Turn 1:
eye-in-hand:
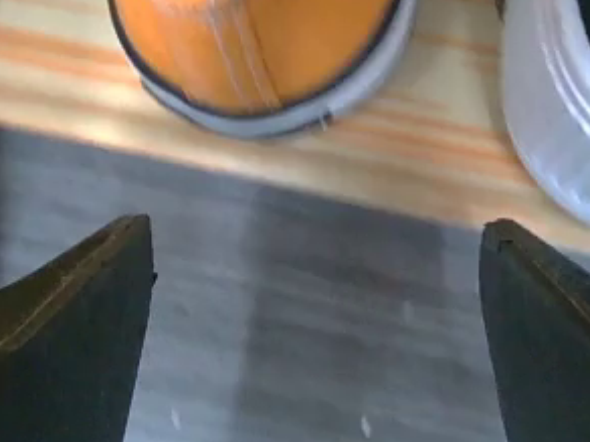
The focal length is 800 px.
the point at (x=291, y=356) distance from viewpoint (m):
0.182
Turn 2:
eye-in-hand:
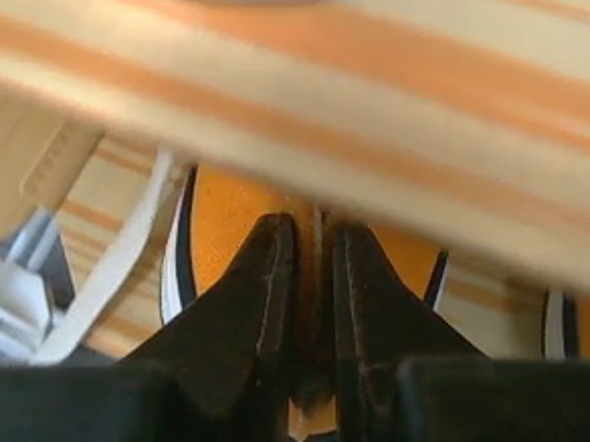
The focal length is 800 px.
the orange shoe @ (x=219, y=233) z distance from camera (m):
0.150
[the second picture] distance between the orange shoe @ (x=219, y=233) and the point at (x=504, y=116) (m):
0.086
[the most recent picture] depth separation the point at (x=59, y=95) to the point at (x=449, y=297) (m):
0.134
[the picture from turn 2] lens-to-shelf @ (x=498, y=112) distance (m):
0.071
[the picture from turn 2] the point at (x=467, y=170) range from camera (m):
0.069
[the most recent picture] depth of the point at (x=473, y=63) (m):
0.073
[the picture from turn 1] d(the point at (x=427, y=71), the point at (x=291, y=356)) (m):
0.070
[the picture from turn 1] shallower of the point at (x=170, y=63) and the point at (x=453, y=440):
point at (x=170, y=63)
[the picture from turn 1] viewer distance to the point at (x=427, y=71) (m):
0.174
